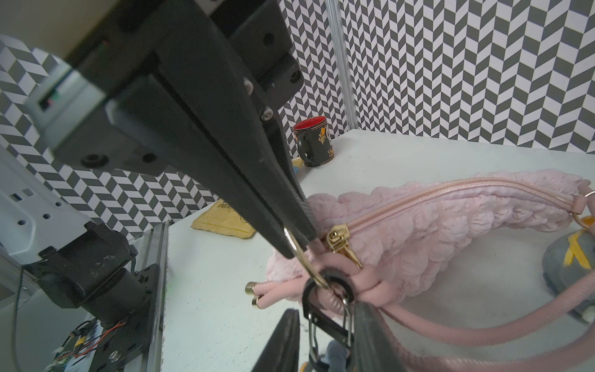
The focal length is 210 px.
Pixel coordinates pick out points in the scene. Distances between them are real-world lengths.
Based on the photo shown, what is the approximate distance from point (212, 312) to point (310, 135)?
42.8cm

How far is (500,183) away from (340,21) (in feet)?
2.295

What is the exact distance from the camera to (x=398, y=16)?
0.505 m

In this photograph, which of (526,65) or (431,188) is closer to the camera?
(431,188)

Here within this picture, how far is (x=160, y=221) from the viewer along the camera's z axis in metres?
0.584

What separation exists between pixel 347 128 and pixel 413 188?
0.670m

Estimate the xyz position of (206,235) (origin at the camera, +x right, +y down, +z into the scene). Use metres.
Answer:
(-0.215, 0.090, 0.449)

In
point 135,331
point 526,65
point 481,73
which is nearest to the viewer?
point 135,331

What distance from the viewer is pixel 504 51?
0.383 meters

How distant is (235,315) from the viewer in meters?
0.276

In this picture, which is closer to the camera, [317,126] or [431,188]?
[431,188]

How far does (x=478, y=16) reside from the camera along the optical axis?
392 mm

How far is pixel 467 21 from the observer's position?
407 mm

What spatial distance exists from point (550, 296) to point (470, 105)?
1.306 feet

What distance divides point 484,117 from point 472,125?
0.085 feet

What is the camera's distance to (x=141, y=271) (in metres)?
0.410

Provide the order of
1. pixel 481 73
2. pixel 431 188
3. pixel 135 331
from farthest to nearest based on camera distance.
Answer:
1. pixel 481 73
2. pixel 135 331
3. pixel 431 188

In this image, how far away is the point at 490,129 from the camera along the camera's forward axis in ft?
1.464

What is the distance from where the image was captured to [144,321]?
0.990 feet

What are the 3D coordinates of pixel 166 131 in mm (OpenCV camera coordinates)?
(-46, -18, 68)

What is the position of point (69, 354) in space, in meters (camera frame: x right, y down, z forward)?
(-0.339, 0.217, 0.297)

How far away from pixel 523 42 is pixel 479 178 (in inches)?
15.31
